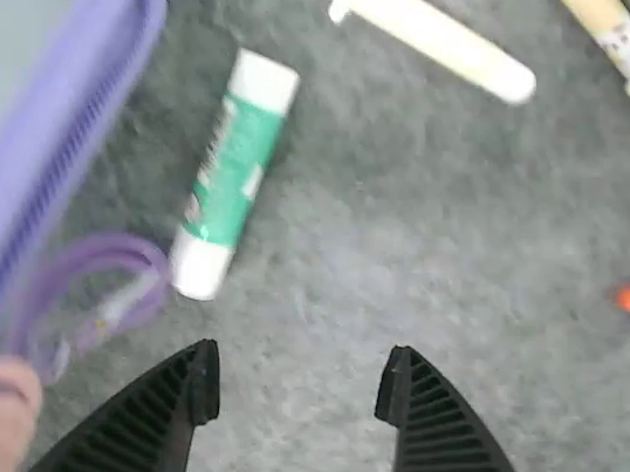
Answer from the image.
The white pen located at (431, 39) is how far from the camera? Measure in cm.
The white pen located at (431, 39) appears at a camera distance of 16.3 centimetres.
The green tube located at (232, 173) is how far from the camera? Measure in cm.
The green tube located at (232, 173) appears at a camera distance of 17.0 centimetres.
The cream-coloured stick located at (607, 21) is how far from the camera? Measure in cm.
The cream-coloured stick located at (607, 21) appears at a camera distance of 16.2 centimetres.
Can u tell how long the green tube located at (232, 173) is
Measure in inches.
The span of the green tube located at (232, 173) along its longest direction is 3.3 inches.
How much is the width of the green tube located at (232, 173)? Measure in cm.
The green tube located at (232, 173) is roughly 2.0 centimetres across.
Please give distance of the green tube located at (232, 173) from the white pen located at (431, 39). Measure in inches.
The distance from the green tube located at (232, 173) to the white pen located at (431, 39) is 2.9 inches.
